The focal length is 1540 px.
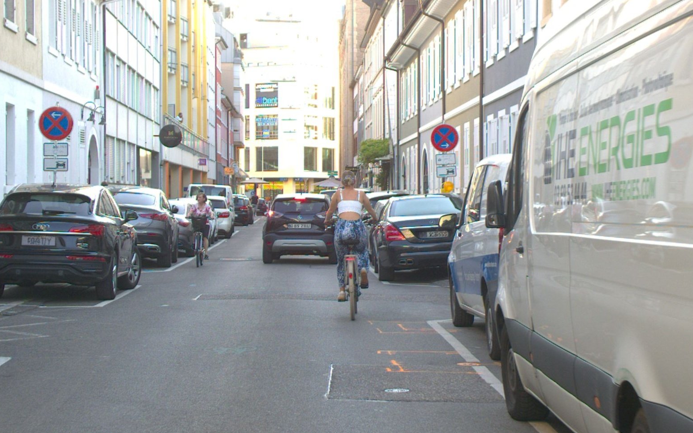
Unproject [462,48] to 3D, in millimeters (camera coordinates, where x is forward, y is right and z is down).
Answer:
(53913, 4054, -5845)

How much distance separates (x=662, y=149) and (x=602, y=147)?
129cm

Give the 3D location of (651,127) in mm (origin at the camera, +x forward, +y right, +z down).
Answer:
(5746, 1135, -330)

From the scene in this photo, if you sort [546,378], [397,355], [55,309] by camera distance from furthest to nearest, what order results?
[55,309], [397,355], [546,378]

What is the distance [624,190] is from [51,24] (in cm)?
3230

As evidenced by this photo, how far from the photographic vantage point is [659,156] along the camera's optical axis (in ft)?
18.4

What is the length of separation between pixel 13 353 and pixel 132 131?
39.1 metres

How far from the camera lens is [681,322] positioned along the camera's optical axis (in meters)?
5.22

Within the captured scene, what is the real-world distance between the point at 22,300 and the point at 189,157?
5786 cm

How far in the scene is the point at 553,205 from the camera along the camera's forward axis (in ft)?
27.3

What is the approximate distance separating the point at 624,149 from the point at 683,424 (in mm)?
1397

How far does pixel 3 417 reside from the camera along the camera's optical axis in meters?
10.5

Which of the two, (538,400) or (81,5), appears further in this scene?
(81,5)

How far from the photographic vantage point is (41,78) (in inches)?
1384

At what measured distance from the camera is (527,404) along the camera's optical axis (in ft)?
33.1

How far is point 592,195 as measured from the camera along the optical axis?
7.07 metres

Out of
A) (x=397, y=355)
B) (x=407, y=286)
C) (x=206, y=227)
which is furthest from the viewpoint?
(x=206, y=227)

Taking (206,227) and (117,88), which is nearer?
(206,227)

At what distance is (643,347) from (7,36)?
1068 inches

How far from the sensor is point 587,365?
7.28 metres

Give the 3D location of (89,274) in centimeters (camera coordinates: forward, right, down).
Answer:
(2095, -352, 79)

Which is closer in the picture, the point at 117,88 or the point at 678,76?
the point at 678,76

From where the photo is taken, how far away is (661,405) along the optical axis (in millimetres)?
5587
